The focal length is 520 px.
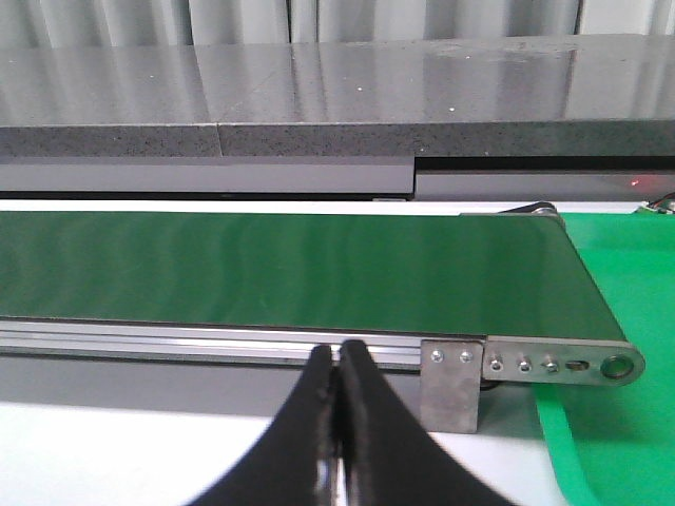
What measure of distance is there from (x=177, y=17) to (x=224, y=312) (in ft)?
3.370

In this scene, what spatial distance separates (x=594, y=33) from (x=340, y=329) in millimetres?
1059

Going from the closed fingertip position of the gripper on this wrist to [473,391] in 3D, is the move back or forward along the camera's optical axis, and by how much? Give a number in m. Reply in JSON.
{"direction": "forward", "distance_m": 0.182}

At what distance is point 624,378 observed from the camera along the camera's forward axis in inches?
11.02

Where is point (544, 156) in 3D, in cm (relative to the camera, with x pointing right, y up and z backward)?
(23.5, 9.4, -58.2)

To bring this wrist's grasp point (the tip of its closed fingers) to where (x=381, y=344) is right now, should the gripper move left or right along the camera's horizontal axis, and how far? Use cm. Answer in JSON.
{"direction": "right", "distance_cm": 2.4}

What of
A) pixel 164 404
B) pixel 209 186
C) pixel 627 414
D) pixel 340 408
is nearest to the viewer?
pixel 340 408

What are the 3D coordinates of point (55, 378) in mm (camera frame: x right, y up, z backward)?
(-199, -98, -373)

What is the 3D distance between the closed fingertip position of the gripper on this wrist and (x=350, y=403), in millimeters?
29

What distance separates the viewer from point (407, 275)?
0.344m

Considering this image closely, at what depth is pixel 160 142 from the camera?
60.0 centimetres

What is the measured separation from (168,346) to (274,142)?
1.065ft

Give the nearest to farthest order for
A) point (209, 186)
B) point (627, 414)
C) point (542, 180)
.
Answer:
point (627, 414) → point (542, 180) → point (209, 186)

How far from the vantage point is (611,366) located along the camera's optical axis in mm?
278

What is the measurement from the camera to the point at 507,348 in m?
0.281

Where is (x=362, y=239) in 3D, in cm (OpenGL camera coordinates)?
(2.1, 0.1, -38.8)

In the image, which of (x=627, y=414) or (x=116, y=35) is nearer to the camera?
(x=627, y=414)

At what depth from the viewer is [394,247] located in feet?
1.236

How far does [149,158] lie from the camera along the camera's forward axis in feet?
2.032

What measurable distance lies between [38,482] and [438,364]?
0.237 metres

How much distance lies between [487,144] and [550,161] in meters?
0.085

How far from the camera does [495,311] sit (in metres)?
0.304

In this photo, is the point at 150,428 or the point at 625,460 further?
the point at 150,428

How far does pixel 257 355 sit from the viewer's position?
309 millimetres

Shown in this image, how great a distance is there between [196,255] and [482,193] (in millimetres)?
363

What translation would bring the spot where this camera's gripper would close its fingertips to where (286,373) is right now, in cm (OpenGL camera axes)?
(-3.7, -6.2, -25.3)

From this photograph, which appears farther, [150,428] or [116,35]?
[116,35]
